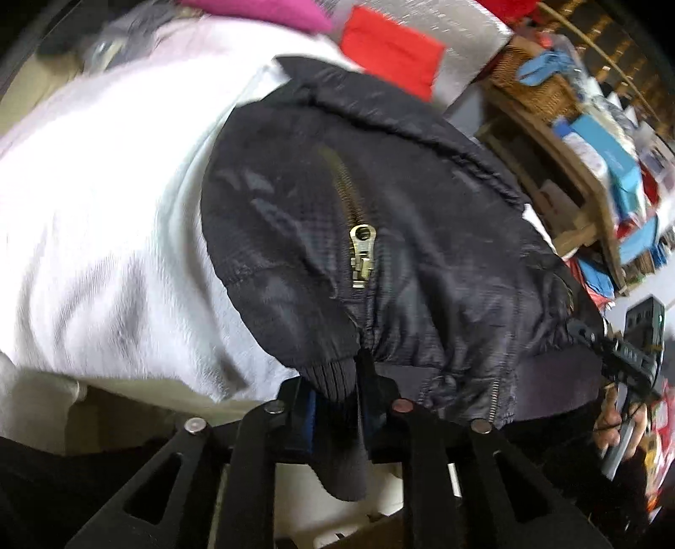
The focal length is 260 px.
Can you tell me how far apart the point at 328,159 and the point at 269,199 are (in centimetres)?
6.0

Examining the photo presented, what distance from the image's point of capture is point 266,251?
10.2cm

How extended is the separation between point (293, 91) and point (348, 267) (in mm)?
216

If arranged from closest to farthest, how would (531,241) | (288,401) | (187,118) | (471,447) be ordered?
(471,447) → (288,401) → (187,118) → (531,241)

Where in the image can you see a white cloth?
[105,219]

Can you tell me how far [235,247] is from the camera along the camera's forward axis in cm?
10.1

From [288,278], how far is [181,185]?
4.01 inches

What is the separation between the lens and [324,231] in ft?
0.418

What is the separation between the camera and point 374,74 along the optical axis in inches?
24.88

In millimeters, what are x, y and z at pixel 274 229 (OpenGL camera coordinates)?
(-30, 29, -119)

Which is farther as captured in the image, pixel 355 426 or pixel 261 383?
pixel 261 383

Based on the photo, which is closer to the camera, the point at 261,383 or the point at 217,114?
the point at 261,383

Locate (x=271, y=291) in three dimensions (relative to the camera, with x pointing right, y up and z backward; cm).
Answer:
(-2.4, -0.1, -9.5)

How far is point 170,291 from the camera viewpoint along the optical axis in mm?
109

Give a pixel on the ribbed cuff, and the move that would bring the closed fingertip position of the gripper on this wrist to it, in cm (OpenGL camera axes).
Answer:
(333, 376), offset (-0.1, 0.3, 3.9)

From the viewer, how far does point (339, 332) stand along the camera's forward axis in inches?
3.70

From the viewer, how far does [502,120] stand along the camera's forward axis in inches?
35.09

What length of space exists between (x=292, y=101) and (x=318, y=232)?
0.173 meters

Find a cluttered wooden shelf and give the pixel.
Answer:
(561, 156)

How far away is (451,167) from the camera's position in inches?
11.73
